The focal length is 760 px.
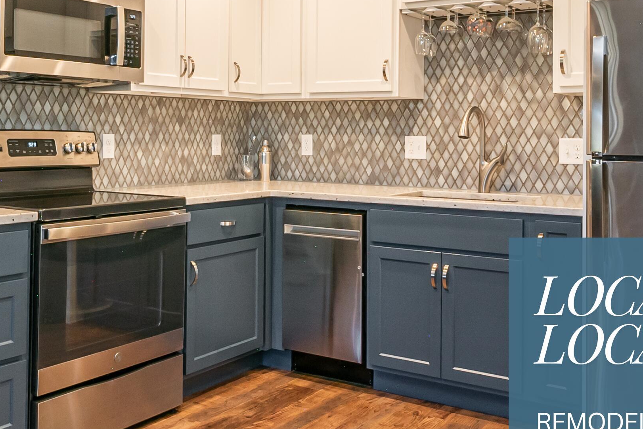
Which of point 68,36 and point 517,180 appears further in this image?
point 517,180

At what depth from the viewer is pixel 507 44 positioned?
3504 mm

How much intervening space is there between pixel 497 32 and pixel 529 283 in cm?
129

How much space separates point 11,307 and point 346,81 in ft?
6.17

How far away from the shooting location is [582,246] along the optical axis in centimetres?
272

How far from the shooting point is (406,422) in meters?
3.04

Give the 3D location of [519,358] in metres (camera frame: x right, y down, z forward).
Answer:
(0.76, 0.55, 2.96)

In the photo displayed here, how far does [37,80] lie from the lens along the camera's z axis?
300 centimetres

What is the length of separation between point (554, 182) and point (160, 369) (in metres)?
1.86

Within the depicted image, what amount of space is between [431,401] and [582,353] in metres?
0.81

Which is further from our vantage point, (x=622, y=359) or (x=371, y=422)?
(x=371, y=422)

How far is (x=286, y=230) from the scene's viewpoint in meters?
3.55

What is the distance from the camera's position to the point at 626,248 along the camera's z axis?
247 centimetres

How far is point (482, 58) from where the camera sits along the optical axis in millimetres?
3579

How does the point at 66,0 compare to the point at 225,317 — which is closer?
the point at 66,0

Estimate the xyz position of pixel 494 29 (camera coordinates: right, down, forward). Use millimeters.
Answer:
(815, -872, 3522)

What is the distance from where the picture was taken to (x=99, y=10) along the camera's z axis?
9.80 feet

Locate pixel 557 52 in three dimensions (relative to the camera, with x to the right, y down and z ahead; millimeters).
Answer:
(961, -657, 3030)

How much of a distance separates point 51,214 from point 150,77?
3.25 feet

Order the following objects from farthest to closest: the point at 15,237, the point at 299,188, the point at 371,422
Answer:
1. the point at 299,188
2. the point at 371,422
3. the point at 15,237

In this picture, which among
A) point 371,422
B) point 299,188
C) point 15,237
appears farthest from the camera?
point 299,188

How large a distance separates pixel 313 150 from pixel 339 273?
39.1 inches

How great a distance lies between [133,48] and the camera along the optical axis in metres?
3.09
